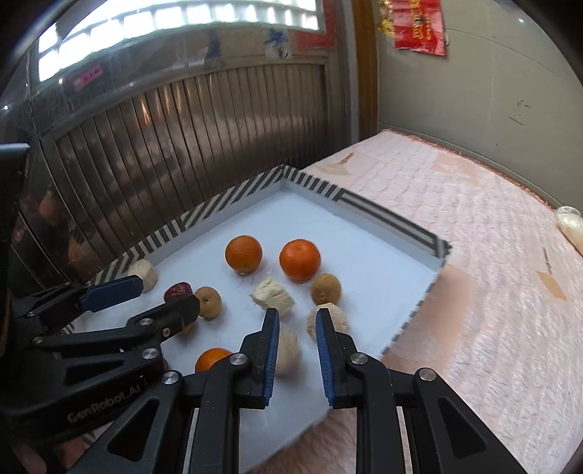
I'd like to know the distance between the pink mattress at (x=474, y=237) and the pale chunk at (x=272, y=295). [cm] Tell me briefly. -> roughly 24.7 cm
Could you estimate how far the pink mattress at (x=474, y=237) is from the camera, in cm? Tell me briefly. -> It's about 20.7 cm away.
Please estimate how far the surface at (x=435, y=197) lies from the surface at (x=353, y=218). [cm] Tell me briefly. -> My estimate is 15.3 cm.
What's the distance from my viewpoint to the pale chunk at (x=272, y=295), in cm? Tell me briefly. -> It's 15.0 cm away.
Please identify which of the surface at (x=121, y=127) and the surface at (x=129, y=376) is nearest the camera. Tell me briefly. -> The surface at (x=129, y=376), by the look of it.
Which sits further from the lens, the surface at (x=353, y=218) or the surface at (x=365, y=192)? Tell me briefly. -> I think the surface at (x=365, y=192).
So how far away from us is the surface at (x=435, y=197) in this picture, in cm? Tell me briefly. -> Estimated at 26.7 cm.
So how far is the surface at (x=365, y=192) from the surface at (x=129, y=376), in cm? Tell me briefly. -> ~30.5 cm
